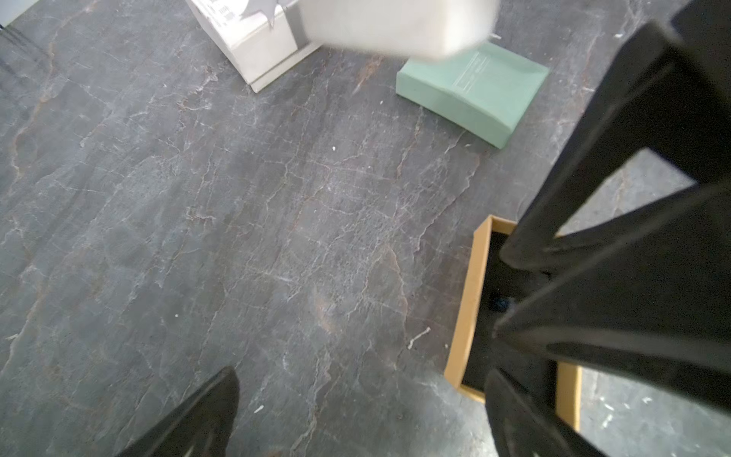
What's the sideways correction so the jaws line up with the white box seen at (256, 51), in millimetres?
71 millimetres to the left, roughly.
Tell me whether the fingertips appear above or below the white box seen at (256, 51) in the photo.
The fingertips appear below the white box seen at (256, 51) in the photo.
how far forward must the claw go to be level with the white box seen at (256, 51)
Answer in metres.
Close to 0.140 metres.
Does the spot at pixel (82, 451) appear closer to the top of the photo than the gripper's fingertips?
Nope.
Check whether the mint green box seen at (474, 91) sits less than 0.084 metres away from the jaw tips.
nope
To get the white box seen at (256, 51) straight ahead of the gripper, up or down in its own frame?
To aim directly at the white box seen at (256, 51), the end effector must shift, in its own frame, up.
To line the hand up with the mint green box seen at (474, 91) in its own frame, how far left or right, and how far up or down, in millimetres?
Go 68 millimetres to the right and 88 millimetres up.
